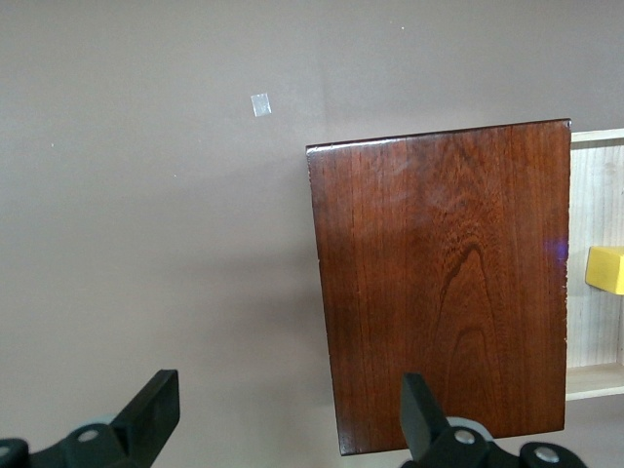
Depth-wise, the point at x=25, y=150 or the block at x=606, y=270: which comes first?
A: the block at x=606, y=270 B: the point at x=25, y=150
A: the block at x=606, y=270
Need depth of the point at x=533, y=281 from the camera.
A: 387 millimeters B: 1665 millimeters C: 803 millimeters
A: 387 millimeters
Find the distance between the point at x=60, y=395 and the camera.
A: 621 millimeters B: 443 millimeters
A: 621 millimeters
